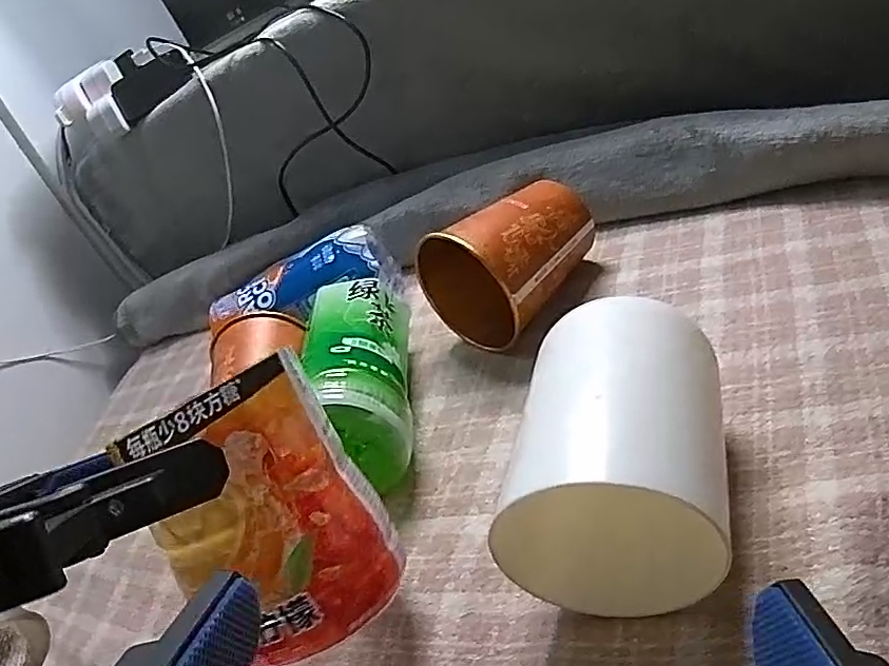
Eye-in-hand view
the white cup max extent: 0.111 m
depth to the white cup: 0.175 m
estimated width of the white cup: 0.064 m
the orange can seen at [247, 339] camera range: 0.354 m
distance camera to the green can seen at [359, 325]: 0.326 m
